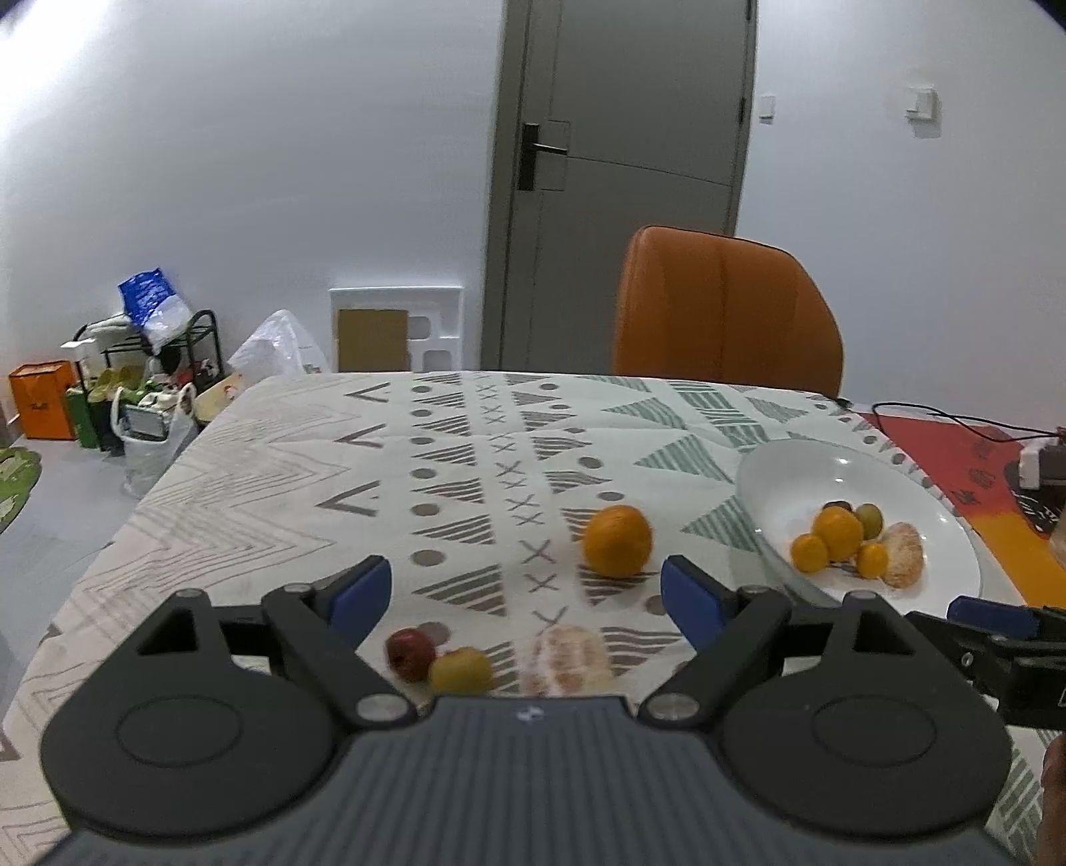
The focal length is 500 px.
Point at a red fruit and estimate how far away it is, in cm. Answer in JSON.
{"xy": [412, 653], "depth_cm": 20.0}
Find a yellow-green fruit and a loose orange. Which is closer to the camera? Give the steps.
Yellow-green fruit: at (462, 670), depth ≈ 19.3 cm
Loose orange: at (618, 540), depth ≈ 26.2 cm
Depths: 19.3 < 26.2
Answer: yellow-green fruit
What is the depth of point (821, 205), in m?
1.103
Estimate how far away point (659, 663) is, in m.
0.224
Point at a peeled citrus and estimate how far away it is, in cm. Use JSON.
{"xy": [573, 663], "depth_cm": 20.6}
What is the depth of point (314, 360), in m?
1.495
